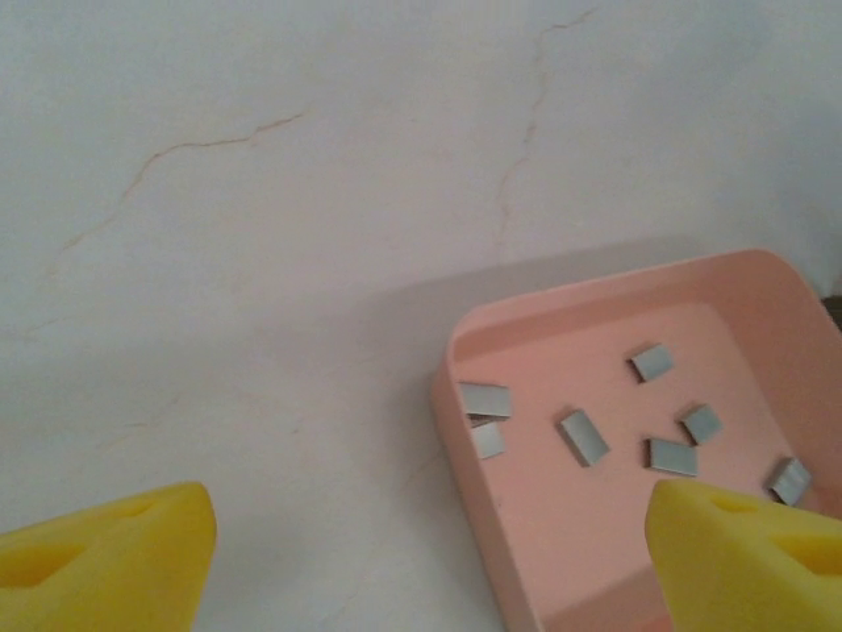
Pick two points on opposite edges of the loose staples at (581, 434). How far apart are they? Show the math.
Actual size ≈ 2.1 cm
Edges: (568, 415), (598, 460)
Apparent size = sqrt((598 - 568)^2 + (460 - 415)^2) = 54 px
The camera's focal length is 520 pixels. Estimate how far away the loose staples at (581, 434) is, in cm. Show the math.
Depth = focal length * actual size / apparent size = 520 * 2.1 / 54 = 20.2 cm
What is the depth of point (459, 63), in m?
0.289
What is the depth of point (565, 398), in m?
0.219
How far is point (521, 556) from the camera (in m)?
0.188
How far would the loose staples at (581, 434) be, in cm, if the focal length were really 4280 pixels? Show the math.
Depth = focal length * actual size / apparent size = 4280 * 2.1 / 54 = 166.4 cm
